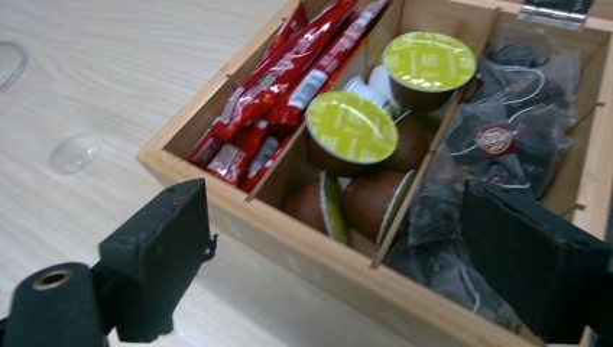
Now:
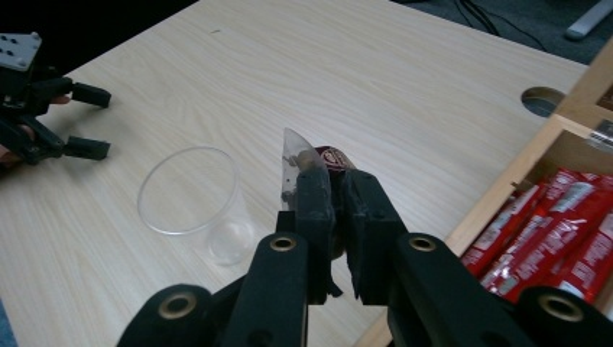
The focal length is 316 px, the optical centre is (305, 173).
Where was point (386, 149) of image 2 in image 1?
[221, 49]
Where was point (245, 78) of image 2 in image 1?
[85, 21]
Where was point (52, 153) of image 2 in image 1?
out of view
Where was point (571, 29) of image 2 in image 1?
out of view
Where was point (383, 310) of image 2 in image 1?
hidden
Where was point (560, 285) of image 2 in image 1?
[309, 73]
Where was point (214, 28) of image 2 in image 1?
out of view
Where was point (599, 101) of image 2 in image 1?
out of view
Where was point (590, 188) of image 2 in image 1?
[335, 4]
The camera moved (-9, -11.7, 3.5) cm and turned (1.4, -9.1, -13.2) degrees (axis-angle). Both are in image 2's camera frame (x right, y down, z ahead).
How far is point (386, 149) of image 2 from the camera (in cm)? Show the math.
In image 1: (221, 49)
Lens distortion: small
With the camera's turn undone = (221, 49) rotated by (-1.4, 9.1, 13.2) degrees = (301, 51)
Shift in y = 51 − 149 = -98 px
Pixels from centre = 51 − 173 = -122 px
Depth = (focal length × move down − pixels from centre × move ahead) / shift = (316 × (-11.7) − (-122) × 3.5) / (-98) = (-3697.2 − (-427)) / (-98) = -3270.2 / (-98) = 33.4 cm
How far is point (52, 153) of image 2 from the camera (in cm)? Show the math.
In image 1: out of view, so can't triangulate
Depth by eye ≈ 32.3 cm
